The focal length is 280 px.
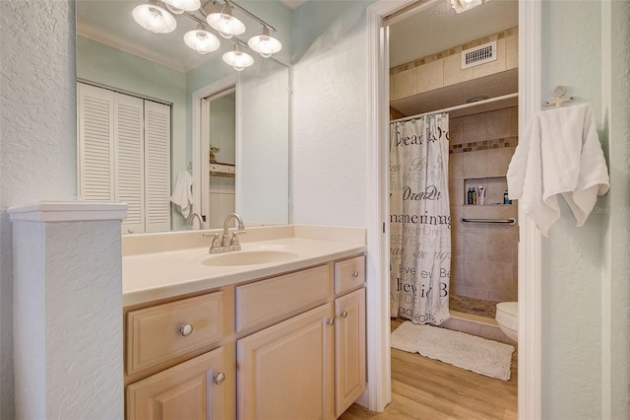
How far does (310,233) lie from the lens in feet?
5.69

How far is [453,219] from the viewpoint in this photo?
3.20m

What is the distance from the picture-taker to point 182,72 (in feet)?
4.51

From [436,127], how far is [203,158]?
1.92 metres

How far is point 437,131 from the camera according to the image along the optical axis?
2404mm

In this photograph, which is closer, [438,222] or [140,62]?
[140,62]

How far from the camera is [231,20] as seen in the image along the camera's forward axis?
1.45 m

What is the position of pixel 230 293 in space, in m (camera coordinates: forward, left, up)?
(0.87, 0.26, -0.26)

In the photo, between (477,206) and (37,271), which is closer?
(37,271)

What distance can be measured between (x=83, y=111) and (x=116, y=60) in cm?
27

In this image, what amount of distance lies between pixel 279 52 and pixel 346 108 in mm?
638

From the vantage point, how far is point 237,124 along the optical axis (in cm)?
169

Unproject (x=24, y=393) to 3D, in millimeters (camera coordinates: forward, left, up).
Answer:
(629, 650, -410)

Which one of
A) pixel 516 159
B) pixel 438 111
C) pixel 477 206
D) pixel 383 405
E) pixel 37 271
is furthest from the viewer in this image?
pixel 477 206

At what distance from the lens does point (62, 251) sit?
1.76 feet

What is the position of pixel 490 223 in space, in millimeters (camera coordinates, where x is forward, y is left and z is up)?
(2951, -1841, -139)

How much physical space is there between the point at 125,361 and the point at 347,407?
115cm

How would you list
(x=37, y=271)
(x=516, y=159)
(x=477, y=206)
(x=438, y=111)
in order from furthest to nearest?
(x=477, y=206)
(x=438, y=111)
(x=516, y=159)
(x=37, y=271)

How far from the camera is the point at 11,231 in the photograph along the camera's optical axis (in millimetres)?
698

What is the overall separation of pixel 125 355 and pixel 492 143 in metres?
3.39

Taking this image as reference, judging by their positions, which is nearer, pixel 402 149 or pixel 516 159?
pixel 516 159

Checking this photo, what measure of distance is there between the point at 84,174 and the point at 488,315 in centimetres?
303

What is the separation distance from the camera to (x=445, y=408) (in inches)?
57.7
